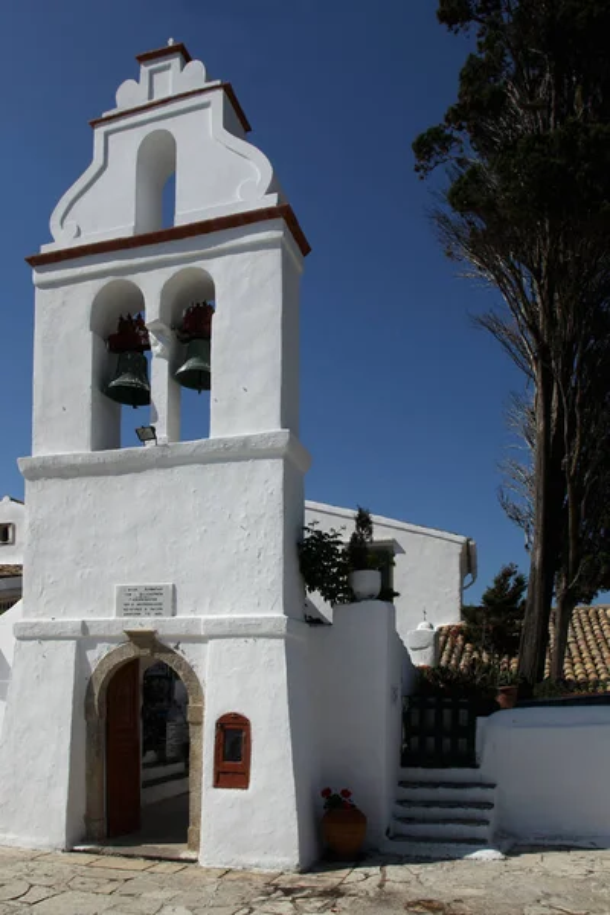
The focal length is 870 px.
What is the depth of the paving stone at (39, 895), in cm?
707.4
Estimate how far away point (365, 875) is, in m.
7.719
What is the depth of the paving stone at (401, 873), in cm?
771.1
